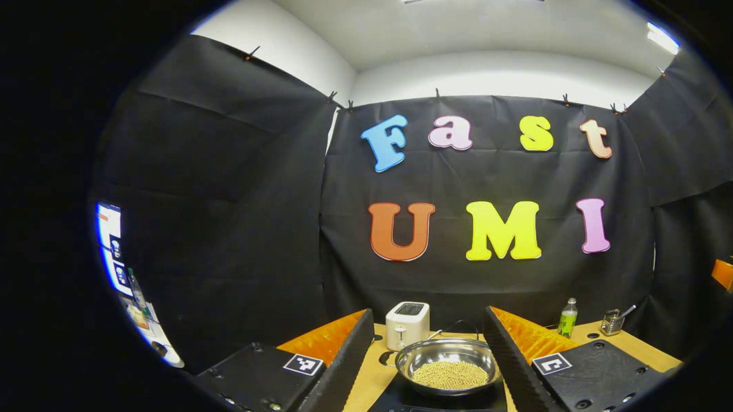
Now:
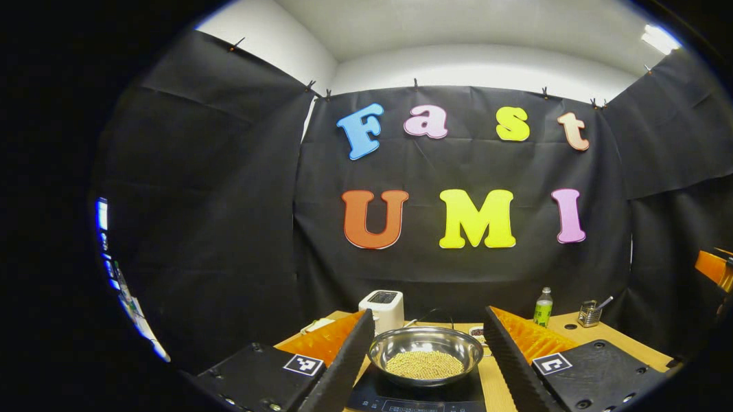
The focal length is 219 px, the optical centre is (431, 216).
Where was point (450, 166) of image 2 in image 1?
[476, 178]
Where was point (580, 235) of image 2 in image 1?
[605, 245]
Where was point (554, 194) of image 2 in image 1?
[579, 204]
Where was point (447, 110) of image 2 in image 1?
[470, 121]
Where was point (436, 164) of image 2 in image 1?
[462, 176]
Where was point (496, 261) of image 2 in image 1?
[522, 273]
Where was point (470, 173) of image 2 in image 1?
[496, 184]
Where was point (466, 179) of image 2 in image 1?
[492, 191]
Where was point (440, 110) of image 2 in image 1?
[463, 120]
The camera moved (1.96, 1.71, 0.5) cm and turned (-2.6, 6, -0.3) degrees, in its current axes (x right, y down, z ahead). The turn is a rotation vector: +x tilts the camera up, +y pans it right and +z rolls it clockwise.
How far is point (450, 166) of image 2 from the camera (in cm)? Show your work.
Match in image 1: (476, 178)
Lens distortion: too large to triangulate
Depth ≈ 101.5 cm
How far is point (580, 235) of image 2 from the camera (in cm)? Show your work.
Match in image 1: (605, 245)
Lens distortion: too large to triangulate
Depth ≈ 87.8 cm
